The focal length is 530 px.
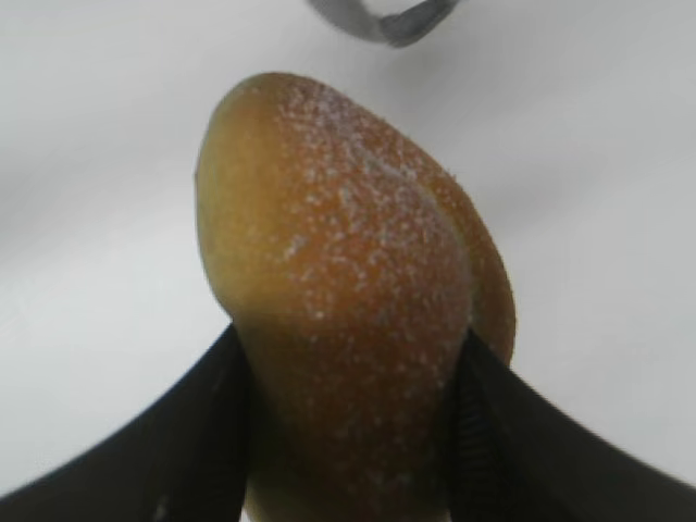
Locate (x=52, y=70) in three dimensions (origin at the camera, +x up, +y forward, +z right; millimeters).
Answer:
(83, 262, -145)

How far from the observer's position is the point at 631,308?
0.351 meters

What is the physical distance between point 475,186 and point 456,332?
0.755 feet

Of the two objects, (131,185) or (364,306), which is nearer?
(364,306)

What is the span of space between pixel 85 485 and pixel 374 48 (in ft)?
0.876

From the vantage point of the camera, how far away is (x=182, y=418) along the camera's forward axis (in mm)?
79

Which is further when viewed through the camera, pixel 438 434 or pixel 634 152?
pixel 634 152

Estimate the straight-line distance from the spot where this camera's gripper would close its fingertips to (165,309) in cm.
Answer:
19.8

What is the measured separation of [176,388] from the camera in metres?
0.087

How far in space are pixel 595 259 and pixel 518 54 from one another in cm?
13.6

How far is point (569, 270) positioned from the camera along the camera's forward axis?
338 millimetres

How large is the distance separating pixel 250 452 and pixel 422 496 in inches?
1.29

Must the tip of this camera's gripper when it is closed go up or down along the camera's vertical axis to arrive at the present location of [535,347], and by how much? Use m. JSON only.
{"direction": "down", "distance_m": 0.042}

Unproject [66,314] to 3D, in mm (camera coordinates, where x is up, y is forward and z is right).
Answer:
(-39, 282, -149)

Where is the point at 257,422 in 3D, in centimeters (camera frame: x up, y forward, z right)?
(-3.4, 10.2, -1.8)

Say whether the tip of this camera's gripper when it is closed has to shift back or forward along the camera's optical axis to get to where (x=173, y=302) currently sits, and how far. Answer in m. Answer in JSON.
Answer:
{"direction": "forward", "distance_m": 0.171}

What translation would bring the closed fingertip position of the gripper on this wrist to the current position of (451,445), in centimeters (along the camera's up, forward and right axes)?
(-1.2, -2.2, 2.0)

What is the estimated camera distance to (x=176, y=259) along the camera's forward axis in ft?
0.947

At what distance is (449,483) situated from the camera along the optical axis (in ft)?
0.333

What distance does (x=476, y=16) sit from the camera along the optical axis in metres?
0.299

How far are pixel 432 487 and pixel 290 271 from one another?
0.153 feet

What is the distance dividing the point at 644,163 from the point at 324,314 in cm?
31.9

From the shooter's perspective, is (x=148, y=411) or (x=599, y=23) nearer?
(x=148, y=411)

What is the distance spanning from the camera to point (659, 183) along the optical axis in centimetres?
34.2

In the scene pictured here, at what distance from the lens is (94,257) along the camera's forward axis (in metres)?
0.281
